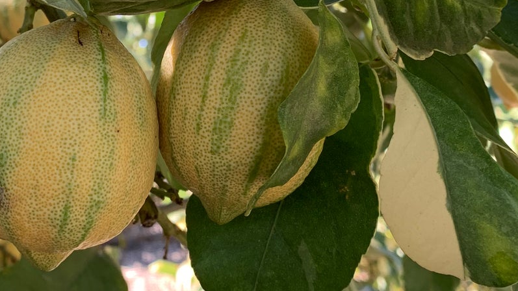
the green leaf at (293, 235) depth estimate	477 millimeters
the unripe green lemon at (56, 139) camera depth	433 millimeters
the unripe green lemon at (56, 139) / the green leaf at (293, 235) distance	103 millimeters
